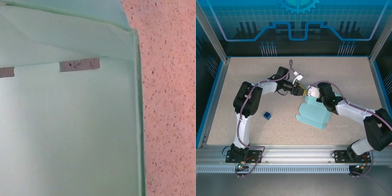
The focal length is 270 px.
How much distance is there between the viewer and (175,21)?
0.31 meters

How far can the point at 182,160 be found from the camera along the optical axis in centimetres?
30.6

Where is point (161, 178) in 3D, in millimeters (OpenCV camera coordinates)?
(68, 87, 278)

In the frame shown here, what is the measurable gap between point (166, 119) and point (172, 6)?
127 millimetres

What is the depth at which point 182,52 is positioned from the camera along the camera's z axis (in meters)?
0.31

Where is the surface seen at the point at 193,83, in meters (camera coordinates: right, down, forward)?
(0.120, -0.018, 0.328)

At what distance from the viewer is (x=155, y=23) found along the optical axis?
28.2cm

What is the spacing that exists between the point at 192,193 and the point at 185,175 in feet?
0.10

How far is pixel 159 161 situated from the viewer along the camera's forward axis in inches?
10.90

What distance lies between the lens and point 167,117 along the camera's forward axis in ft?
0.95

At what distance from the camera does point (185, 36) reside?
0.32m

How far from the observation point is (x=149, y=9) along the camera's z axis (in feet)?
0.91

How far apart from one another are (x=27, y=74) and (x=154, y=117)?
0.574 feet

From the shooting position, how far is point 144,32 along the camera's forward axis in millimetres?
269

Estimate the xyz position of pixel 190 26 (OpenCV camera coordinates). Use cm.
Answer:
(11.5, -8.9, 32.9)

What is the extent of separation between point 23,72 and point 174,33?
0.22 m
